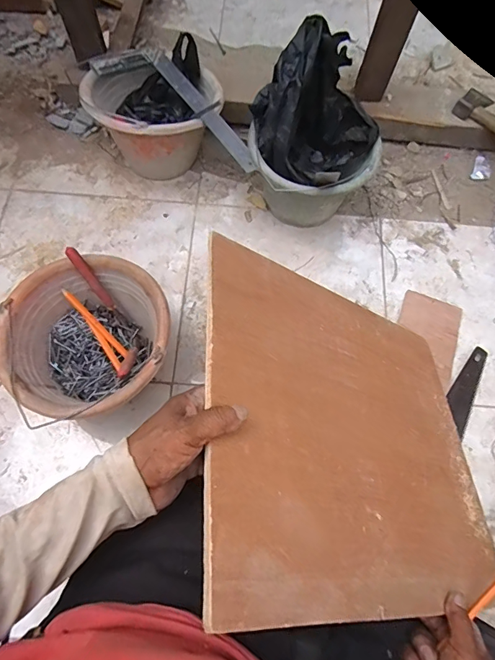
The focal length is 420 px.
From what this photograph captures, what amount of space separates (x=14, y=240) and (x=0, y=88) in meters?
0.445

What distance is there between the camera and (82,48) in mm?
901

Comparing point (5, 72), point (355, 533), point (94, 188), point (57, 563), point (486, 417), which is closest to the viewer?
point (57, 563)

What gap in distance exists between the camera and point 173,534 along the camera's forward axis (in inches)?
16.08

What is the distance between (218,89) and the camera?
833 mm

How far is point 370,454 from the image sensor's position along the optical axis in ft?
1.636

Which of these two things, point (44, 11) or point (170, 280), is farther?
point (44, 11)

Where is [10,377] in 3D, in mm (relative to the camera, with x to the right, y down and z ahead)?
(-336, 67, 594)

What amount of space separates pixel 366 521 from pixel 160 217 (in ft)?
2.285

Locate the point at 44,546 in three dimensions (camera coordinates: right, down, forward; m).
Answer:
(-0.157, 0.168, 0.326)

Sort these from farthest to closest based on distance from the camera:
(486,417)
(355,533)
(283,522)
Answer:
1. (486,417)
2. (355,533)
3. (283,522)

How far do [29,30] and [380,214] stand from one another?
3.311 ft

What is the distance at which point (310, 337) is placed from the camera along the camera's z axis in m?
0.540

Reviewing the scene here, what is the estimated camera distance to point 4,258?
0.836 meters

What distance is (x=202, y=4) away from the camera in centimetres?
113.4

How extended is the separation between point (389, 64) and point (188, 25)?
0.557 metres

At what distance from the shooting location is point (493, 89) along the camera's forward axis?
3.460 ft

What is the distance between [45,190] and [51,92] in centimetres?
28.7

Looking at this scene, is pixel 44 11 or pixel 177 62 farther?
pixel 44 11

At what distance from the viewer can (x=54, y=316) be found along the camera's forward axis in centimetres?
69.9

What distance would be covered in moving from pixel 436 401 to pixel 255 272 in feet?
1.200

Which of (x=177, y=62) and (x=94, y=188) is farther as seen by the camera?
(x=94, y=188)

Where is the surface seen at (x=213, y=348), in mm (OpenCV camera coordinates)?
(-34, 19, 426)
